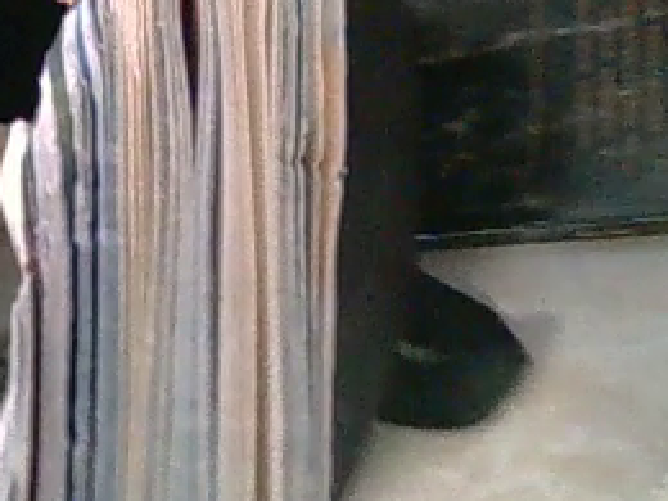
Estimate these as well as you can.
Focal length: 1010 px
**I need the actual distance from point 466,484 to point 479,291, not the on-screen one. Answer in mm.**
64 mm

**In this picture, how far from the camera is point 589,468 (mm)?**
323 mm

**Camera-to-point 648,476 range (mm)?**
314 mm

